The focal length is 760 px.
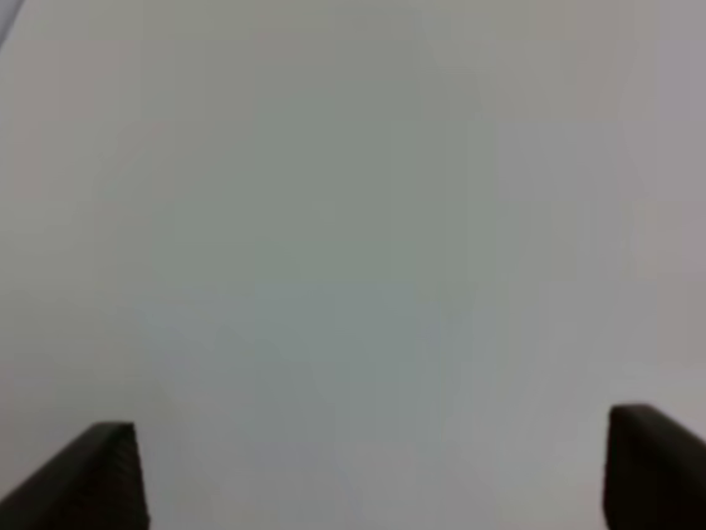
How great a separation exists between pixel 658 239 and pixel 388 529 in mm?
202

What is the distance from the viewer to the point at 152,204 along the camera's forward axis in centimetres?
37.5

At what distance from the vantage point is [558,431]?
330 millimetres

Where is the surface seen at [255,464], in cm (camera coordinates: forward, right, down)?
(31.2, -4.0, 8.1)

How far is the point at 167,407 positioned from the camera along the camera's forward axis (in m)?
0.321

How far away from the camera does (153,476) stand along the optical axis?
30.6cm

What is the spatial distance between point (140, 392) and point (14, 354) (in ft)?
0.188

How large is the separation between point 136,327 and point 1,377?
58 mm

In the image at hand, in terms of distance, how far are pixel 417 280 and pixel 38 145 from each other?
0.205m

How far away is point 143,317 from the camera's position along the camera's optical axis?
0.342 meters

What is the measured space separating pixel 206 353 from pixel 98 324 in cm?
5.0

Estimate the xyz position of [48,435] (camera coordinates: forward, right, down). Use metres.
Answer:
(0.311, -0.124, 0.069)

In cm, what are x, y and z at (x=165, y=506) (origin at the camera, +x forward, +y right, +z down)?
(30.0, -7.4, 9.5)

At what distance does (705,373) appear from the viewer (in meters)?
0.352

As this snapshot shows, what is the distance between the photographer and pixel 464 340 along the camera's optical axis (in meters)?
0.348

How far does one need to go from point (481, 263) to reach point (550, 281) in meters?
0.034

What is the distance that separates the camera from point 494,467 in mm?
320

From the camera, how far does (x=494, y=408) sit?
33.3 cm
